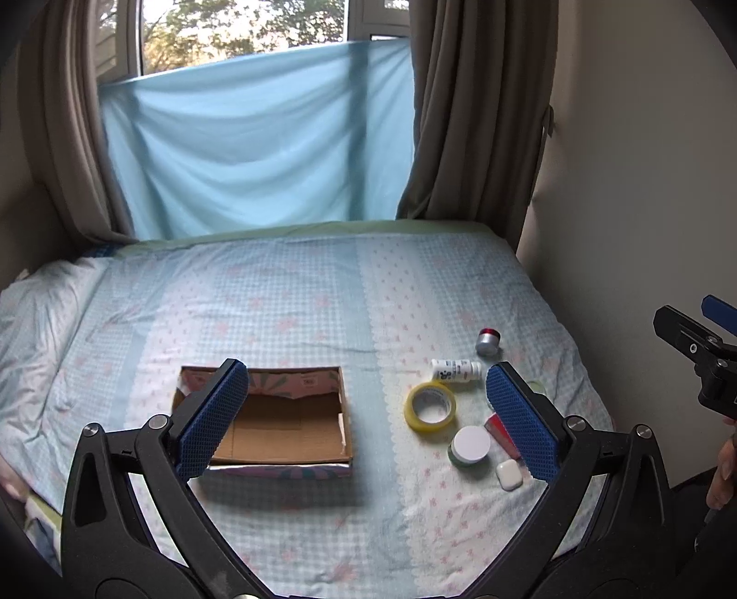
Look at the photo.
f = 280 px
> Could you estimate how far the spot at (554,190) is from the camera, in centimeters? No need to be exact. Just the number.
79
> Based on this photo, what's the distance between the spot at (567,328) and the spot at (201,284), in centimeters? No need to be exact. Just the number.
117
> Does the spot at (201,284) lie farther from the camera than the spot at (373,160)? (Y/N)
N.
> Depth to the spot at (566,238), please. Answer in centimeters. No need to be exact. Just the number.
77
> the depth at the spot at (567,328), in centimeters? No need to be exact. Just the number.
78
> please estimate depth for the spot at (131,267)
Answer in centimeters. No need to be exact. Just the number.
76
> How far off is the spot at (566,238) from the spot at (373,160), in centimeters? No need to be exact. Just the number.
77
